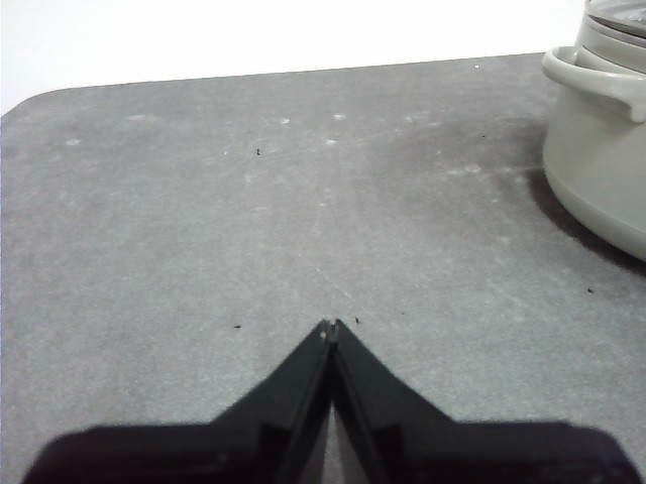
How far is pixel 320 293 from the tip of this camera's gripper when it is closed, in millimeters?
173

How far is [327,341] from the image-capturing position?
11.2cm

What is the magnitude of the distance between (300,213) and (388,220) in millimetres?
72

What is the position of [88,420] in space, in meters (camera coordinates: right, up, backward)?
(-0.120, -0.089, -0.228)

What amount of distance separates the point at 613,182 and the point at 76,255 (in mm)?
365

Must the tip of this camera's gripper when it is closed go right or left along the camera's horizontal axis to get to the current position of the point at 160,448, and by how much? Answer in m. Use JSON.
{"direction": "left", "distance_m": 0.021}

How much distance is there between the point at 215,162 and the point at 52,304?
20.7cm

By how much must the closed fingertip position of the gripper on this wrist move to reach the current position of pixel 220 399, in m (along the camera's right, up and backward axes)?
(-0.057, -0.051, -0.112)

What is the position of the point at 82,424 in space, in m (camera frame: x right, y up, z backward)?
(-0.122, -0.090, -0.227)

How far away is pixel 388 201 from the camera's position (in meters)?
0.383

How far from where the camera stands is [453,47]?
71.1cm

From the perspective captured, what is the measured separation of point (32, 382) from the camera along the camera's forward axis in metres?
0.248

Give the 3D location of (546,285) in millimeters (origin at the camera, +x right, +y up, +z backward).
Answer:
(137, -28, -292)

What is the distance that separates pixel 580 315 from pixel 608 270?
0.052m

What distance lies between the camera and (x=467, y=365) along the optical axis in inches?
9.66

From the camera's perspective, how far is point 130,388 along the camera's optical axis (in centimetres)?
24.3

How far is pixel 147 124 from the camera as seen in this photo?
21.56 inches

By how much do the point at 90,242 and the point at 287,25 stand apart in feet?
1.512

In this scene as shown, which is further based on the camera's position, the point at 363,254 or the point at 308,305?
the point at 363,254

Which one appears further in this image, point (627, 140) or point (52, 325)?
point (52, 325)

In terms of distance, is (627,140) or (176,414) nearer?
(176,414)

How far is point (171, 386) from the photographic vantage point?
0.243 metres

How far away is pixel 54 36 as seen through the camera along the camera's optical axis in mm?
641

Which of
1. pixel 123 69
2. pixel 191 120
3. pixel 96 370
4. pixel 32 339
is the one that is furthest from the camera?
pixel 123 69

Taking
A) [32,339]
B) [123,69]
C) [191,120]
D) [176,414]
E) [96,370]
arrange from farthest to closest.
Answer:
[123,69]
[191,120]
[32,339]
[96,370]
[176,414]

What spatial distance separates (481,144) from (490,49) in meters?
0.343

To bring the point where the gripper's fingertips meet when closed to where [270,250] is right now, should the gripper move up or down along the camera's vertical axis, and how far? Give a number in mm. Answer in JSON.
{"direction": "up", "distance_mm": 24}
